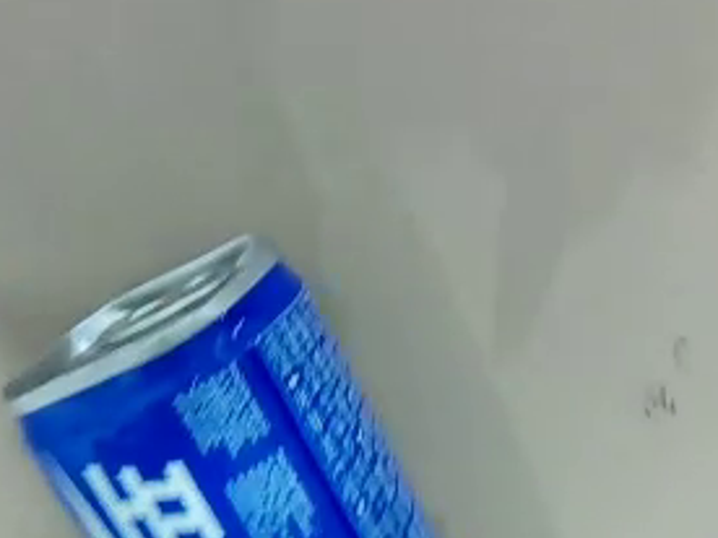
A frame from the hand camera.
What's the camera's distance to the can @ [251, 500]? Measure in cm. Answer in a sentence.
The range from the camera to the can @ [251, 500] is 13.6 centimetres.
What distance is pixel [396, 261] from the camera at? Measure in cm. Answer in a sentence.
Seen from the camera, pixel [396, 261] lies at a depth of 18.7 centimetres.
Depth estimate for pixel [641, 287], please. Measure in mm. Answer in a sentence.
Looking through the camera, pixel [641, 287] is about 204 millimetres away.
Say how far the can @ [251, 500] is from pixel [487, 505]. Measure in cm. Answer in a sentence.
Between the can @ [251, 500] and pixel [487, 505], the distance is 7.9 centimetres.
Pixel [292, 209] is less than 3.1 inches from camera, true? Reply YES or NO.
NO.
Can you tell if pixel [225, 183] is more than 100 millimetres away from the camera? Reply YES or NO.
YES.
